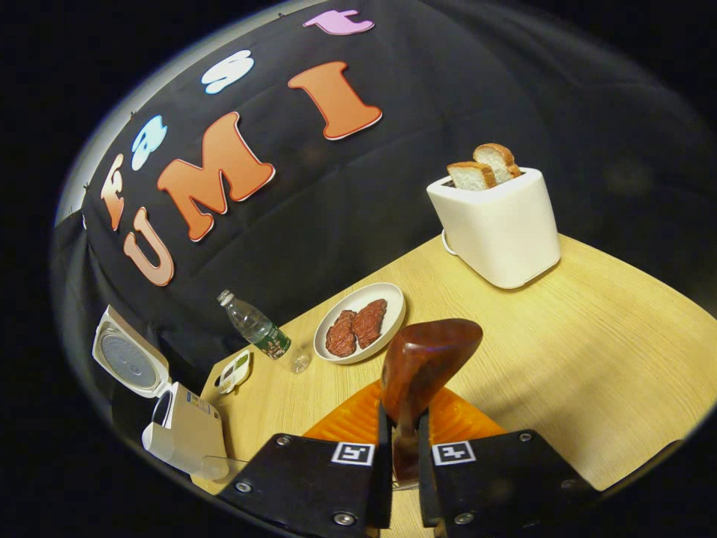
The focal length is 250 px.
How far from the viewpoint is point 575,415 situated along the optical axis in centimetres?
10.3

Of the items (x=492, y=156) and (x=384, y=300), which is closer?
(x=492, y=156)

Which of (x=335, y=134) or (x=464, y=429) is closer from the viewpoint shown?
(x=464, y=429)

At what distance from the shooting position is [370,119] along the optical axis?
544 millimetres

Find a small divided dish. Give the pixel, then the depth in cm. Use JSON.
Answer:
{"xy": [234, 370], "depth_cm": 59.7}

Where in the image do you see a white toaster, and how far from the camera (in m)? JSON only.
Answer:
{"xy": [496, 223], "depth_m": 0.239}

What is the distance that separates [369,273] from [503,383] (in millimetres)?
582

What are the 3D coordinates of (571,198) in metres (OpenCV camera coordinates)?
(0.688, -0.280, 0.531)

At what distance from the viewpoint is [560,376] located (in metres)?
0.15

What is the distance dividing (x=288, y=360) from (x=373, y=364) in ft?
0.60

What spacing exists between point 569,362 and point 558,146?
0.75 meters

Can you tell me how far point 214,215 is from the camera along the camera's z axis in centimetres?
62.9

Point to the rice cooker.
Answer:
(186,430)

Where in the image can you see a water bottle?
(253, 329)

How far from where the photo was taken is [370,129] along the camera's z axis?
1.831 feet

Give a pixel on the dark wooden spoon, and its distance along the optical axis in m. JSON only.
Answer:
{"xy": [429, 359], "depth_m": 0.071}

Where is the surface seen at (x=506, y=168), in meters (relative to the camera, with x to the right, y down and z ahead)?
(0.175, -0.144, 0.231)

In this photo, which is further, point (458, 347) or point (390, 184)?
point (390, 184)

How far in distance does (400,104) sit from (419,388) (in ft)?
2.39

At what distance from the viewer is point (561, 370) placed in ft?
0.50

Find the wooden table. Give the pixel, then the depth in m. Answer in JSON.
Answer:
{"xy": [593, 352], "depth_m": 0.138}

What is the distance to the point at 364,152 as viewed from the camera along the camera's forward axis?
23.19 inches

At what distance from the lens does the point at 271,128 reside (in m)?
0.54
